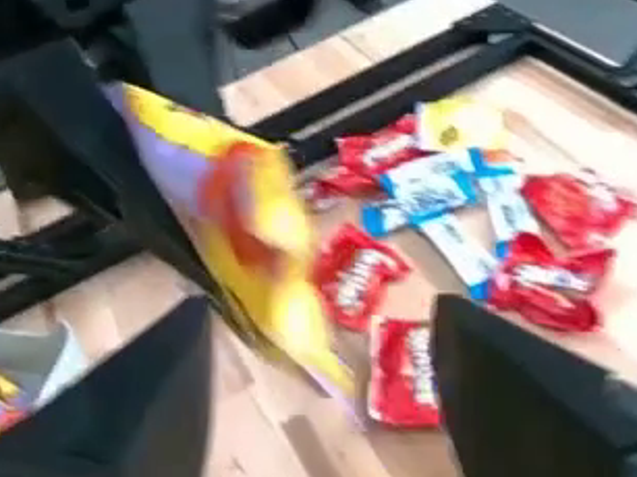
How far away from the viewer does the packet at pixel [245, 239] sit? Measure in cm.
Looks like 13.6 centimetres.

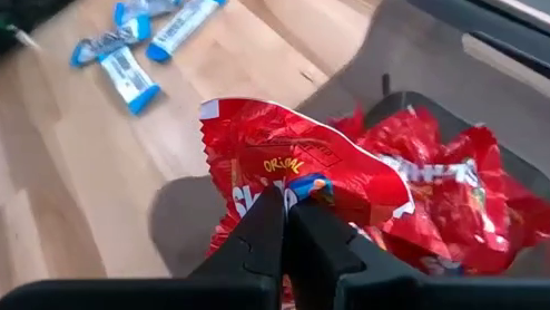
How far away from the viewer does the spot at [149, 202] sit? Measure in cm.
Looks like 27.7 centimetres.

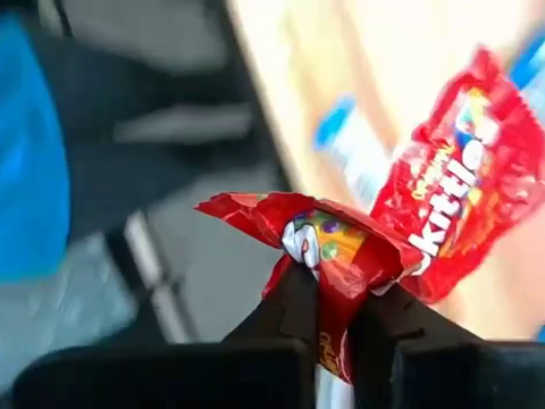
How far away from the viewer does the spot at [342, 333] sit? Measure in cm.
Looks like 8.0 centimetres.

